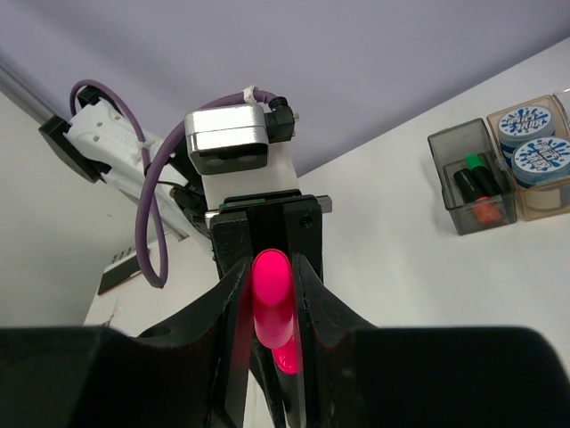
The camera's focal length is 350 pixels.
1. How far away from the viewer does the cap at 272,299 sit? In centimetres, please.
12.1 centimetres
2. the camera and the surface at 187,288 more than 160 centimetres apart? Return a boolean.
false
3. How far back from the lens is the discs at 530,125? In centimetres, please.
44.8 centimetres
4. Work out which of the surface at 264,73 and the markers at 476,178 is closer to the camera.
the markers at 476,178
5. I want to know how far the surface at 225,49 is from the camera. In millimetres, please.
616 millimetres
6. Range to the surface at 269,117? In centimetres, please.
19.0 centimetres
